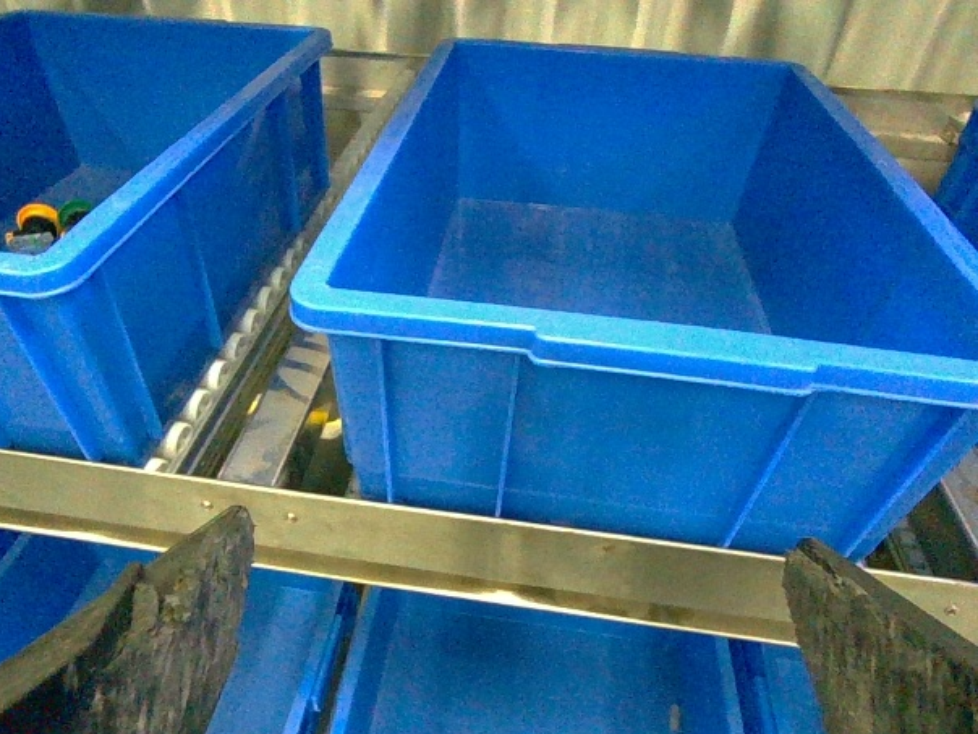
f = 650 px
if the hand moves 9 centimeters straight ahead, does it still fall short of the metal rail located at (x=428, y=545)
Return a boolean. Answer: true
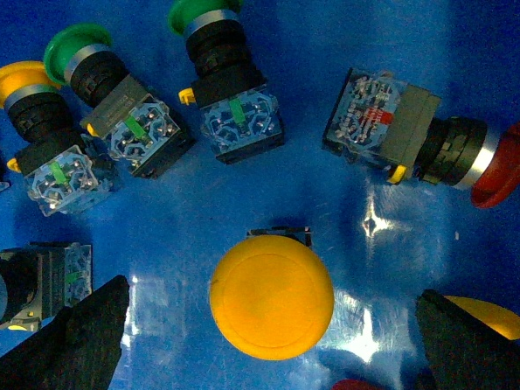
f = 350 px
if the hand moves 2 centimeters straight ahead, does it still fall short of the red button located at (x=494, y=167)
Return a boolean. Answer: true
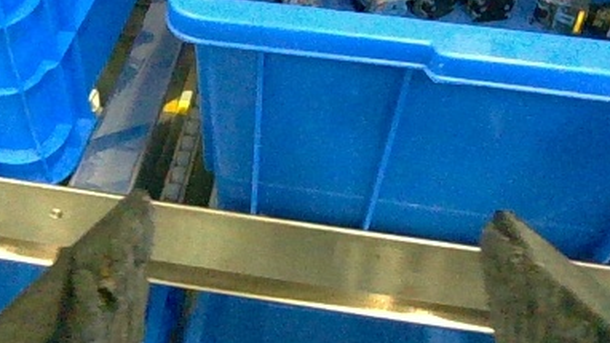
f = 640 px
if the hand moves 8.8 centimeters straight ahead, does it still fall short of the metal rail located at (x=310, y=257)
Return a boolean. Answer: true
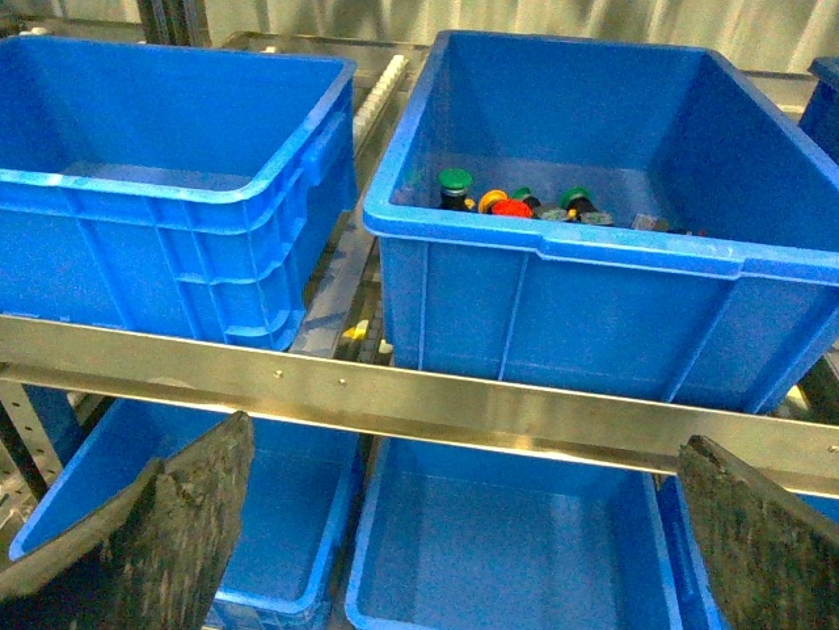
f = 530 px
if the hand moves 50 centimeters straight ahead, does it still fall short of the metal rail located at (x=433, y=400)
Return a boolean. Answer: false
